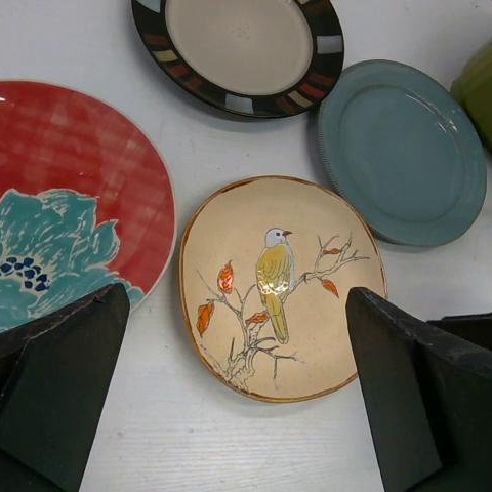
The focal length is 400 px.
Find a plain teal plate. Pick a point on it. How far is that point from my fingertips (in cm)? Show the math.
Where the fingertips would meet: at (235, 295), depth ≈ 14.9 cm
Plain teal plate: at (404, 156), depth ≈ 44.5 cm
Ahead = object depth - fingertip depth = 44.5 - 14.9 = 29.6 cm
Right of the fingertips ≈ 17.7 cm
Down from the fingertips ≈ -12.1 cm
Distance = √(ahead² + right² + down²) = √(29.6² + 17.7² + (-12.1)²) = 36.5 cm
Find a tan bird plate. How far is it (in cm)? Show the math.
Location: (274, 253)
Edge pixels: (282, 177), (282, 401)
Span in pixels = 401 - 177 = 224 px
Actual span ≈ 19.5 cm
Distance from the camera = focal length · actual span / span in pixels = 400 · 19.5 / 224 = 34.8 cm
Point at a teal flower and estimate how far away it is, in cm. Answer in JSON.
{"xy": [9, 261], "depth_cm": 29.7}
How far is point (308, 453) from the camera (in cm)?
34.3
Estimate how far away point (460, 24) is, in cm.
54.4
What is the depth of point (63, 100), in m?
0.325
